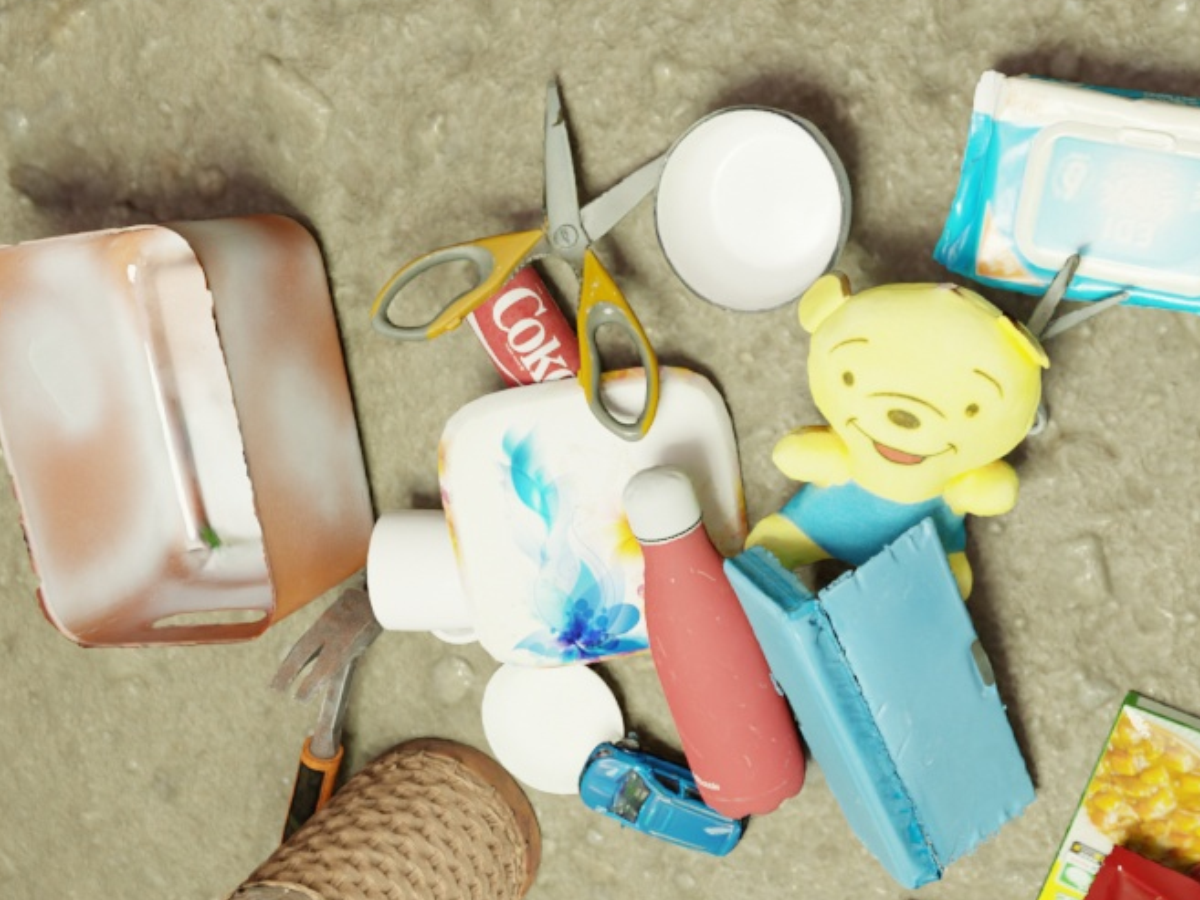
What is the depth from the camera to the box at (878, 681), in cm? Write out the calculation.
Edges: (758, 547), (909, 888)
Physical size across the line of sight ≈ 22.7 cm
Size in the image = √((909 - 758)² + (888 - 547)²) = 373 px
Focal length ≈ 1680 px
Distance = focal length · physical size / size in the image = 1680 · 22.7 / 373 = 102.2 cm
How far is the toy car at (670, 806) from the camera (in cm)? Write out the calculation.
Edges: (582, 769), (744, 830)
Physical size across the line of sight ≈ 11.6 cm
Size in the image = √((744 - 582)² + (830 - 769)²) = 173 px
Distance = focal length · physical size / size in the image = 1680 · 11.6 / 173 = 112.6 cm
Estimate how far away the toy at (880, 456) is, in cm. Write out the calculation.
Edges: (919, 282), (859, 565)
Physical size across the line of sight ≈ 16.6 cm
Size in the image = √((919 - 859)² + (565 - 282)²) = 289 px
Distance = focal length · physical size / size in the image = 1680 · 16.6 / 289 = 96.5 cm
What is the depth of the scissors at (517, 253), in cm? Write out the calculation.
Edges: (377, 294), (656, 417)
Physical size across the line of sight ≈ 18.4 cm
Size in the image = √((656 - 377)² + (417 - 294)²) = 305 px
Distance = focal length · physical size / size in the image = 1680 · 18.4 / 305 = 101.4 cm
